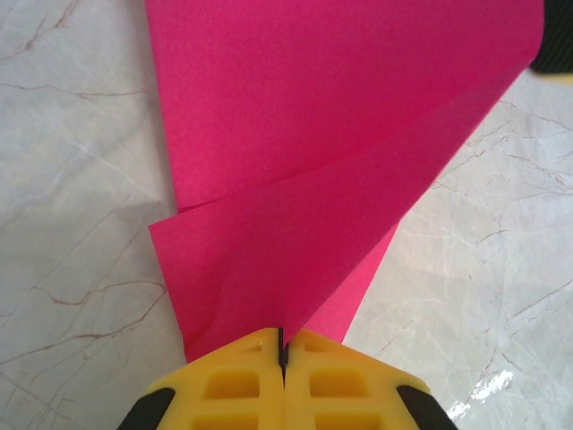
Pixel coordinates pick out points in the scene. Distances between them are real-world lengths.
What distance separates pixel [59, 334] from pixel [391, 201]? Close to 8.7cm.
Need depth of pixel [291, 229] from the camera. I'd estimate 9.2cm.
Along the viewing direction, how far away is pixel [47, 96]? Looks like 7.9cm.
What's the z-distance of pixel [564, 249] from the camera? I'd say 17.5cm.
How far does the camera sit from pixel [370, 47]? Roughly 10.2cm from the viewpoint.
Is the distance from the camera to pixel [373, 380] smaller than the distance from the camera to pixel [391, 201]? Yes
